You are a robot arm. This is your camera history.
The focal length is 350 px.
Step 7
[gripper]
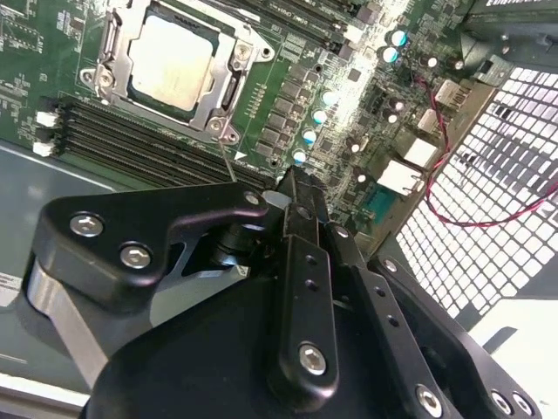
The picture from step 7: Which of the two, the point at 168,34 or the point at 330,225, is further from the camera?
the point at 168,34
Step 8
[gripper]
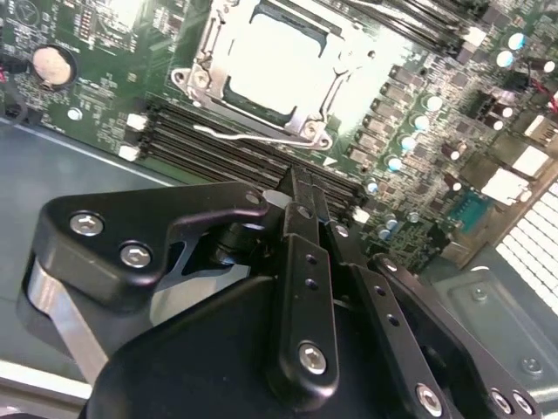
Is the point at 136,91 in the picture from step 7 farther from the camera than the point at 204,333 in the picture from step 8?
yes
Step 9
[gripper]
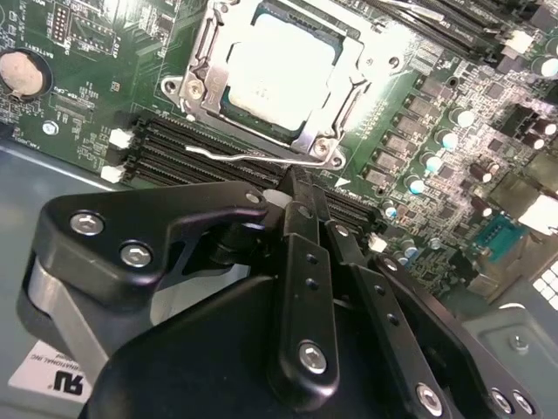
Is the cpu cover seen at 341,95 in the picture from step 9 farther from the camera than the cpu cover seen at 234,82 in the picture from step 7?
no
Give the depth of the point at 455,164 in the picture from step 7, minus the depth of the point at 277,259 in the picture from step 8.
4 inches
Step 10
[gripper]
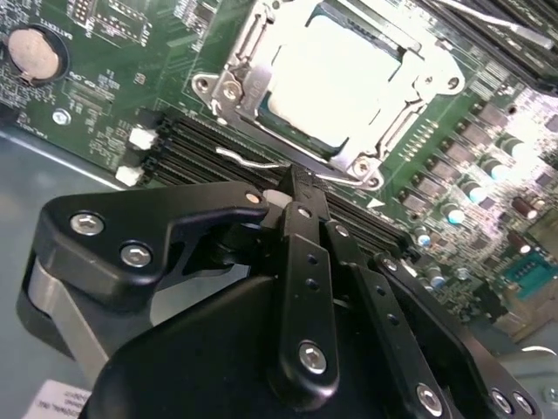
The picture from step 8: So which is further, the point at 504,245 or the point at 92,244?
the point at 504,245
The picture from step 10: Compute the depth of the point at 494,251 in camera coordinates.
8 inches
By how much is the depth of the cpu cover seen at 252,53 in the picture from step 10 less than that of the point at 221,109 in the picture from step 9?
1 inch
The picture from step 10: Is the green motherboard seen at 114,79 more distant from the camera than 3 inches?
yes
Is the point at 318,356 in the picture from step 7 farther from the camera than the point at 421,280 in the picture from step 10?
no
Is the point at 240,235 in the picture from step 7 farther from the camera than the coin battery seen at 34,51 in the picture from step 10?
no
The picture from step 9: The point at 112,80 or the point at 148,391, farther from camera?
the point at 112,80
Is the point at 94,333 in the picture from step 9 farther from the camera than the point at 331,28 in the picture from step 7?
no
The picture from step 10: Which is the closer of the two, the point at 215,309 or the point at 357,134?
the point at 215,309
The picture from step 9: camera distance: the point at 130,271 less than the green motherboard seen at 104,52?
yes
